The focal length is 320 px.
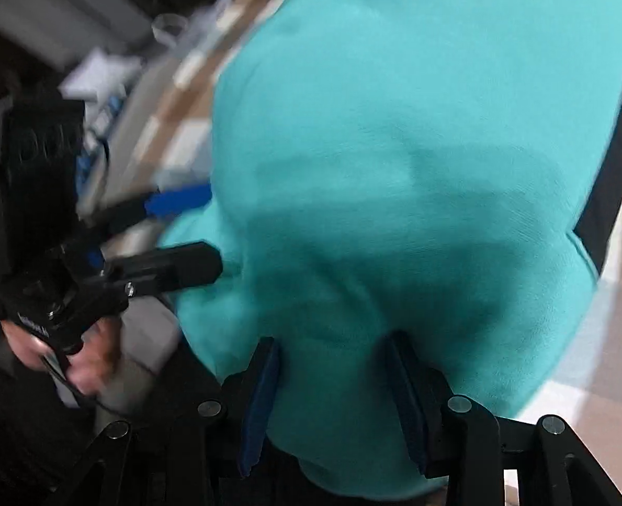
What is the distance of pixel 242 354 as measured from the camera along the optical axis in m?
0.13

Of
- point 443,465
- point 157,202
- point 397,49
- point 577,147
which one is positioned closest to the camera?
point 443,465

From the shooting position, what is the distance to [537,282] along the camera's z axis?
3.68 inches

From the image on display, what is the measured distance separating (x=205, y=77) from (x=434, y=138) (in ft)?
1.24

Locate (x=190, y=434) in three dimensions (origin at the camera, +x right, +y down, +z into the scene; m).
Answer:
(-0.030, 0.044, 0.066)

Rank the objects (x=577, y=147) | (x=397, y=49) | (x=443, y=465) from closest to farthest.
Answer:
1. (x=443, y=465)
2. (x=577, y=147)
3. (x=397, y=49)

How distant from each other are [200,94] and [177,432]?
40.2 cm

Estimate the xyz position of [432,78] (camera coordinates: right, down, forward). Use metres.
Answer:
(0.048, -0.071, 0.111)

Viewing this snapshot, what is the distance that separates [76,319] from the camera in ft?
0.36

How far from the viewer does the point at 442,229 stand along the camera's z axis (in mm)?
110

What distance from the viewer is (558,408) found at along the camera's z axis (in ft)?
0.38

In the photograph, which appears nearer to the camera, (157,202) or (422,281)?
(422,281)

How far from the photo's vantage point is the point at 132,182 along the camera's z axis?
0.38 meters

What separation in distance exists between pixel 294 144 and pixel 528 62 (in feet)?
0.36

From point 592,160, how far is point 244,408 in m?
0.15

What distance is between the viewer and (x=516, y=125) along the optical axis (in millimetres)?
99

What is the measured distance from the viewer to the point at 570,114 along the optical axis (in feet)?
0.30

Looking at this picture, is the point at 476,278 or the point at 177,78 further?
the point at 177,78

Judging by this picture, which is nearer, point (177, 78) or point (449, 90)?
point (449, 90)

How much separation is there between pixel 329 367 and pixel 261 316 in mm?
35

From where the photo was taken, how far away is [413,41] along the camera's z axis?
11.4 centimetres

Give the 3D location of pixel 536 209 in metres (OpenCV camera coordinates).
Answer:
(0.080, -0.016, 0.094)

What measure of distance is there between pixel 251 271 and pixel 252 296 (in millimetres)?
11
